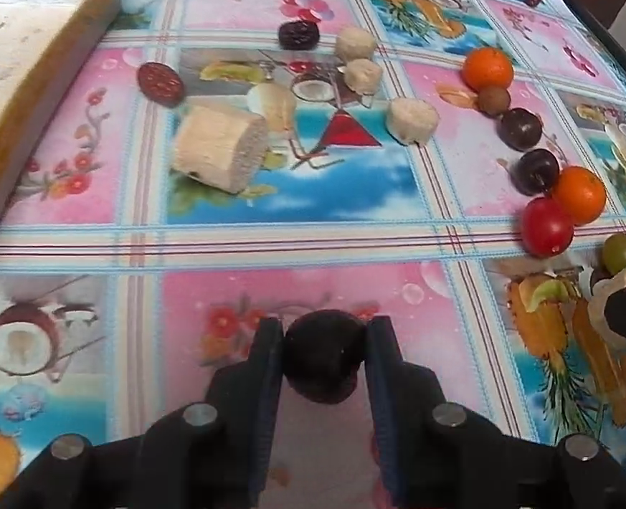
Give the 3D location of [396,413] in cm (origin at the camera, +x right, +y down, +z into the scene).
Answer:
(1.6, 3.2, 8.4)

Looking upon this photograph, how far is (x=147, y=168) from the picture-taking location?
191 mm

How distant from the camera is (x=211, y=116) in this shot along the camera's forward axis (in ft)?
0.56

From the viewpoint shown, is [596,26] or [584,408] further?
[596,26]

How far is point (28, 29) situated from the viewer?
0.22 meters

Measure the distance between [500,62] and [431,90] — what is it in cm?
5.5

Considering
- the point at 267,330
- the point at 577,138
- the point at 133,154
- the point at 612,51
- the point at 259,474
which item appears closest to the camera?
the point at 259,474

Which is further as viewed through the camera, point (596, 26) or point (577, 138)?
point (596, 26)

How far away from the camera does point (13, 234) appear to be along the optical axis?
160mm

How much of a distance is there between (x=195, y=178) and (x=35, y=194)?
0.08 meters

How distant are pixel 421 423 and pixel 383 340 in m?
0.03

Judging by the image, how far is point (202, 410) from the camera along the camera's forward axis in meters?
0.08

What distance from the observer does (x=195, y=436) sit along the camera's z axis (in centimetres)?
7.6

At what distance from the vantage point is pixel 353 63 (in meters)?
0.24

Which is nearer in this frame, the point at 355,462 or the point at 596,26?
the point at 355,462

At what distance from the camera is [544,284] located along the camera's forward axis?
0.20 m

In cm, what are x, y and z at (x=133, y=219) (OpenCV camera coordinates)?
(-7.7, -1.4, 17.7)

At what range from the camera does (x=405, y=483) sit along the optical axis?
69mm

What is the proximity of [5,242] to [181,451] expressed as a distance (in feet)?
0.47

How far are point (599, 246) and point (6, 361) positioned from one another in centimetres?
30.7

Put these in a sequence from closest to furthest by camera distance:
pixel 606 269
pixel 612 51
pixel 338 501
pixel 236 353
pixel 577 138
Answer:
pixel 338 501 < pixel 236 353 < pixel 606 269 < pixel 577 138 < pixel 612 51

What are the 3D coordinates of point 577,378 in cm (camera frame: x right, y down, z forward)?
(12.6, 6.2, 17.8)

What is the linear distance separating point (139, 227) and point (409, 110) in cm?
14.9
